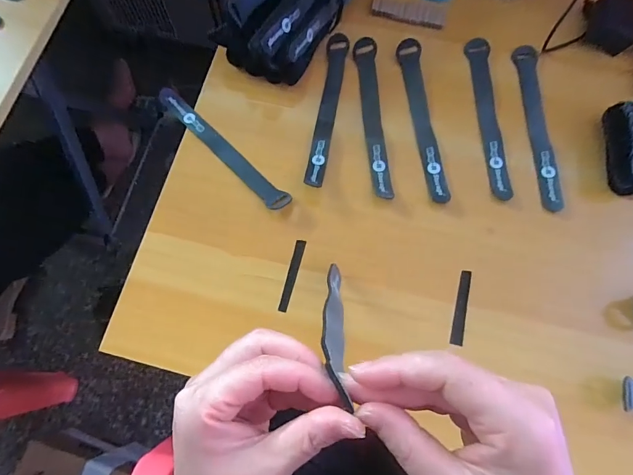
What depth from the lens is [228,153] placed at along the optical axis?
1.374ft

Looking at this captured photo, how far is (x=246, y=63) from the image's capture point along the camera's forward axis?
456 mm

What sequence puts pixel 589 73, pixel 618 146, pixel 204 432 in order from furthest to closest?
1. pixel 589 73
2. pixel 618 146
3. pixel 204 432

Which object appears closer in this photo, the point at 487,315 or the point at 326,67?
the point at 487,315

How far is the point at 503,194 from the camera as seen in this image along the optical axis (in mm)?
409

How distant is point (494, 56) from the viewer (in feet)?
1.572

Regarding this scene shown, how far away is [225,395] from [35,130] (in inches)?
26.32

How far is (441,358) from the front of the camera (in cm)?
16.5

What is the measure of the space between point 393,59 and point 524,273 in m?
0.283

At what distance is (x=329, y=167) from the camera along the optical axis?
418mm

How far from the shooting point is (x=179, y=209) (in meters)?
0.394

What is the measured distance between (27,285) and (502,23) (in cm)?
104.1

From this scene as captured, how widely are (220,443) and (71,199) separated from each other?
2.390 feet

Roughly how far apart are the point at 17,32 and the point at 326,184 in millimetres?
407

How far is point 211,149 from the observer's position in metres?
0.420

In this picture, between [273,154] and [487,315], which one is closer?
[487,315]

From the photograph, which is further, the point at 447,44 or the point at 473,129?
the point at 447,44

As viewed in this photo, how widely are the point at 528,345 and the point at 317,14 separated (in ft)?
1.379

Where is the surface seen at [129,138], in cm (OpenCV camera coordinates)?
(-47.8, -25.1, 96.9)

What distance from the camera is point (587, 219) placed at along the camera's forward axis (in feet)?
1.350

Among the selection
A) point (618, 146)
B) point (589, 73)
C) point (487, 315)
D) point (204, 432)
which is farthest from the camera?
point (589, 73)

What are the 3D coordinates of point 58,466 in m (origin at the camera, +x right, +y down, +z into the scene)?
(-0.433, 0.384, 0.627)

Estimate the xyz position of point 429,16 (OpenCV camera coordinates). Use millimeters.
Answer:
(144, -284, 505)
